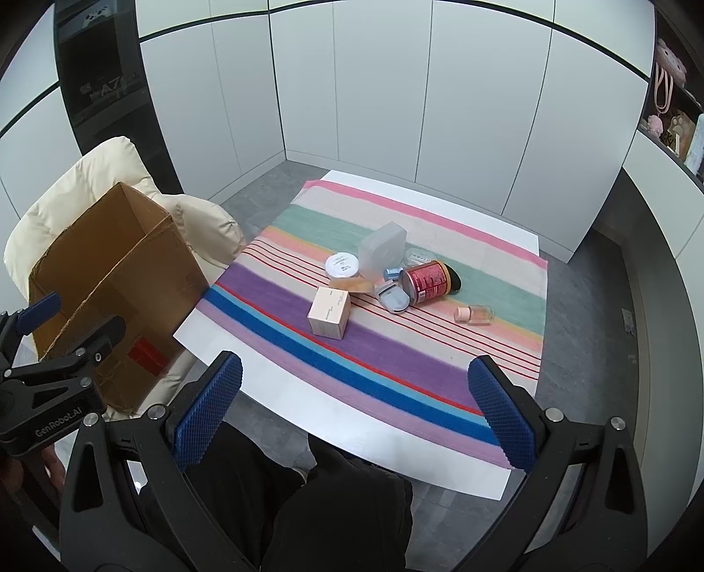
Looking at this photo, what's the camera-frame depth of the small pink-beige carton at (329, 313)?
346 millimetres

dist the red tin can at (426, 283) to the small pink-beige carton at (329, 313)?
144 millimetres

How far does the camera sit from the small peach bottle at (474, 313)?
377 millimetres

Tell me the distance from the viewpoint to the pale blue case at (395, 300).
399 millimetres

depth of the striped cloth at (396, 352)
364 millimetres

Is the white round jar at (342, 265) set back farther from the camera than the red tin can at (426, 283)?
Yep

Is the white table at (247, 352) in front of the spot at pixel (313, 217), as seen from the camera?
Yep

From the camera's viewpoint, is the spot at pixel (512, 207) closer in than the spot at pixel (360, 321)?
Nope

